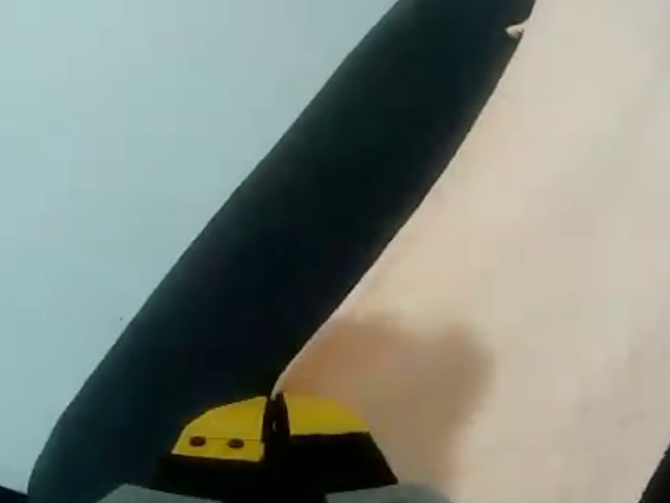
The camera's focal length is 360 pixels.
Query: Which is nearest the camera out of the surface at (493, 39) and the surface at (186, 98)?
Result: the surface at (493, 39)
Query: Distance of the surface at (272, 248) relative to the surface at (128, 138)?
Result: 0.178 meters
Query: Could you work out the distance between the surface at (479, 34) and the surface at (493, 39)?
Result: 0.023 meters
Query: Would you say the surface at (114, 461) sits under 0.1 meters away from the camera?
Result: nope
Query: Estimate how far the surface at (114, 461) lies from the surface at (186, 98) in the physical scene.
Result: 0.357 meters
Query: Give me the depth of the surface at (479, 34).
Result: 0.282 meters
